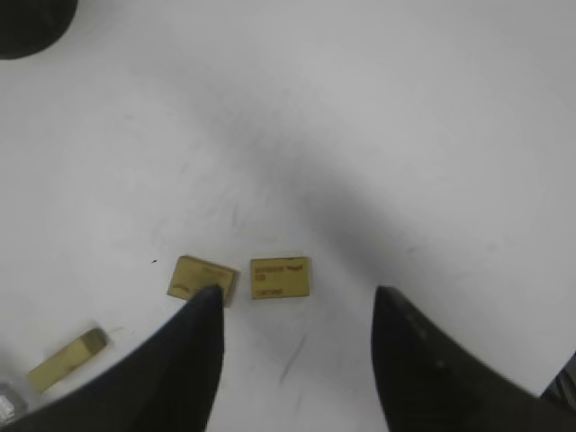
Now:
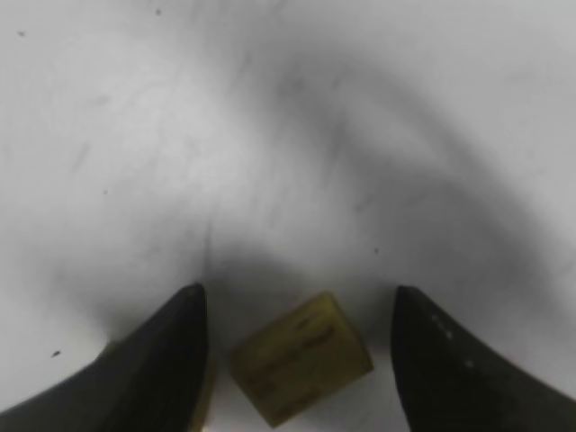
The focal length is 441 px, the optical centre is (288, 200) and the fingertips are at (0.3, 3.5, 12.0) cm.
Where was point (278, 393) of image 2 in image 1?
[264, 282]
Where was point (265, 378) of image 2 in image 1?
[262, 272]
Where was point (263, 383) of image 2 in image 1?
[260, 274]
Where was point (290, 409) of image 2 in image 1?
[265, 293]
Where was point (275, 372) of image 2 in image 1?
[268, 272]
